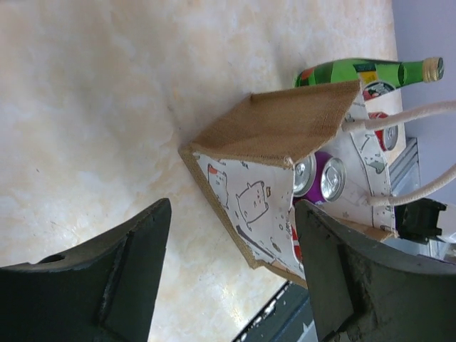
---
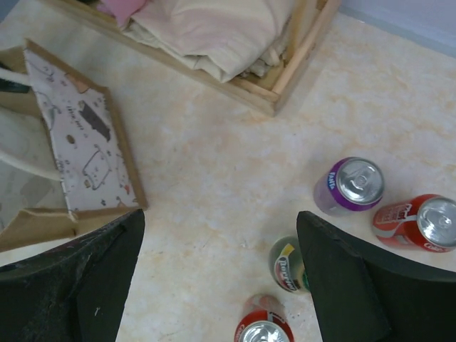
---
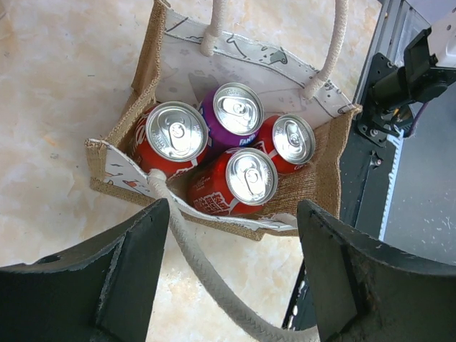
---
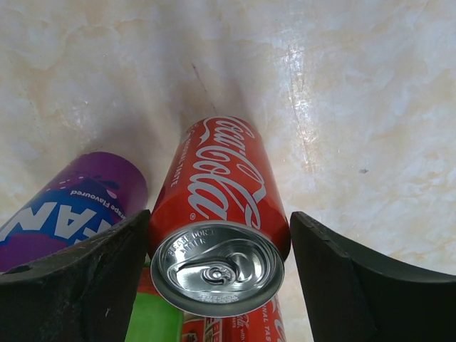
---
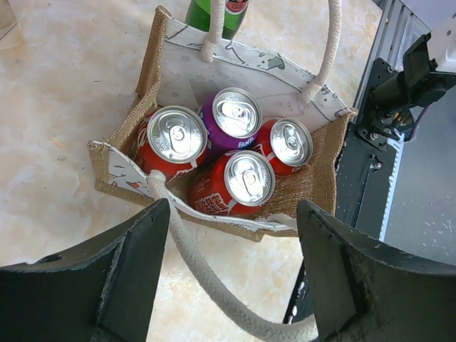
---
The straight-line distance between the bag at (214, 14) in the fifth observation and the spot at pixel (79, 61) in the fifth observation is 22 centimetres.
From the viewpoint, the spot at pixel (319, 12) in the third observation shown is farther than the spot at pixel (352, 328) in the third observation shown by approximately 45 centimetres.
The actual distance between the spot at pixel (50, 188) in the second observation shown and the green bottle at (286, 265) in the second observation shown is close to 36 centimetres.
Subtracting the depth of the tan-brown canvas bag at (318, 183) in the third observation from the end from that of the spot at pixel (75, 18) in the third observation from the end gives 7 centimetres.
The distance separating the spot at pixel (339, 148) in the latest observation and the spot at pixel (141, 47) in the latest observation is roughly 29 centimetres.
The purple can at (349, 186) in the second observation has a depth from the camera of 31 centimetres.
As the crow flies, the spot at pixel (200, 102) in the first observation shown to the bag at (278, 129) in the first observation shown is 11 centimetres.
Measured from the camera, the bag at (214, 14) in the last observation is 20 centimetres away.
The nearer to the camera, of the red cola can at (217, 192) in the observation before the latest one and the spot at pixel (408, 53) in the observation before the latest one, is the red cola can at (217, 192) in the observation before the latest one.
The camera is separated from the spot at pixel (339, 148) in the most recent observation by 26 centimetres.
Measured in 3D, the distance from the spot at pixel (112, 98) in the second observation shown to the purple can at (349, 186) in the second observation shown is 42 centimetres.
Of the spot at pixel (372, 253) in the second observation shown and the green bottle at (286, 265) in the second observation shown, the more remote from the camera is the green bottle at (286, 265) in the second observation shown.
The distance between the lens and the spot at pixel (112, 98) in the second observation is 50 centimetres.
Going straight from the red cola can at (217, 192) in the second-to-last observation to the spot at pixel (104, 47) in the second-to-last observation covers 13 centimetres.
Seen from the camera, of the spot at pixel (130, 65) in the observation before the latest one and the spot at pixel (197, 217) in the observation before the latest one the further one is the spot at pixel (130, 65) in the observation before the latest one.
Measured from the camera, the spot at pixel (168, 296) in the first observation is 33 centimetres away.
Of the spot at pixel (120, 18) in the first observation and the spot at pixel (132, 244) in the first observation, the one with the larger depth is the spot at pixel (120, 18) in the first observation.
